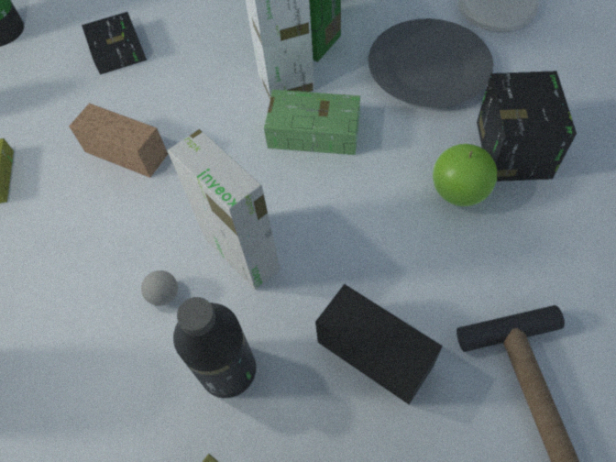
measured depth of the hammer @ x=527, y=368 - 575 millimetres
the box @ x=113, y=43 vs the point at x=45, y=450 farther - The box @ x=113, y=43
the bottle @ x=214, y=347 depth from viewpoint - 502 millimetres
range to the plate @ x=430, y=62 - 828 millimetres
the plate @ x=430, y=62 → the hammer @ x=527, y=368 length - 461 millimetres
the point at x=107, y=61 z-depth - 842 millimetres
the point at x=308, y=82 depth - 801 millimetres
measured depth of the point at x=287, y=144 - 755 millimetres
